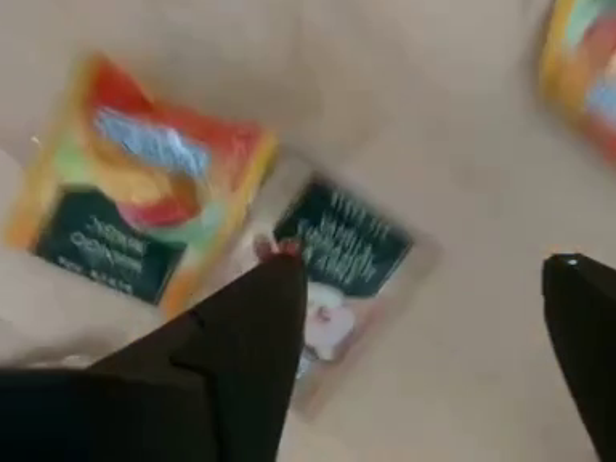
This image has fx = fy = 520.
**Can you estimate how wide the orange sachet actually is? (in cm)**
approx. 6.7 cm

**Please report the distance between the lens and the orange sachet. (in cm)**
approx. 16.6 cm

